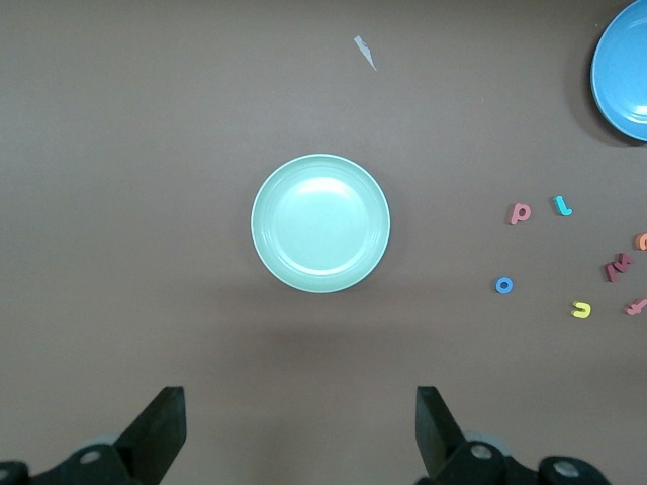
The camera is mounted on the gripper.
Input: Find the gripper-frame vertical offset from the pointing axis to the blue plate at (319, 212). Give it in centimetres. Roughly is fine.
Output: Up 8 cm.
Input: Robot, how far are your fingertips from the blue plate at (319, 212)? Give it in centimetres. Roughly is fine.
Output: Roughly 42 cm.
